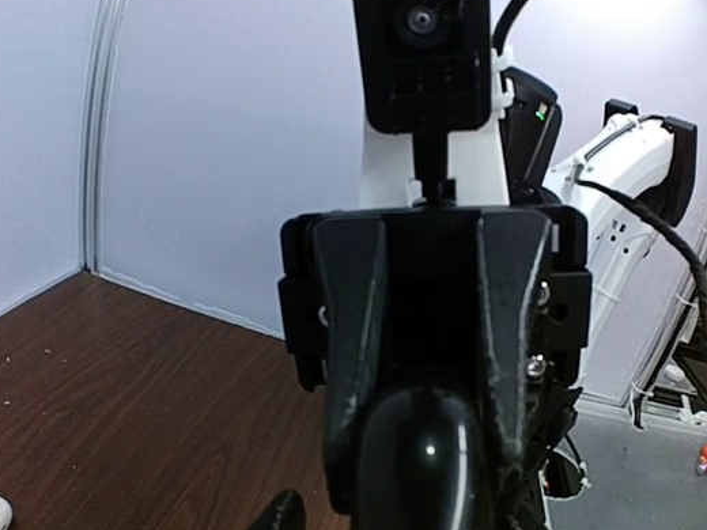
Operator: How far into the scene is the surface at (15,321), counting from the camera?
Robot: 558 millimetres.
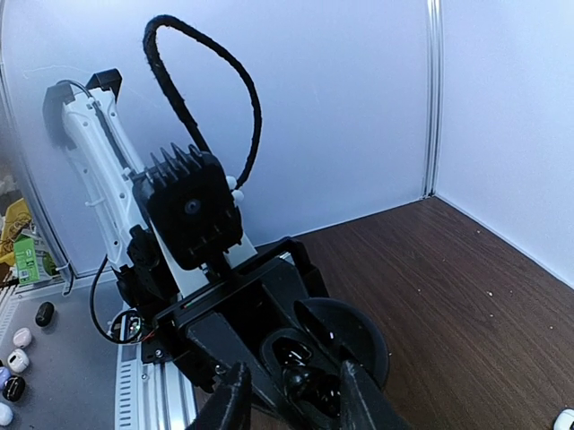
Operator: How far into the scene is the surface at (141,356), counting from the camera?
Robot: 414 millimetres.
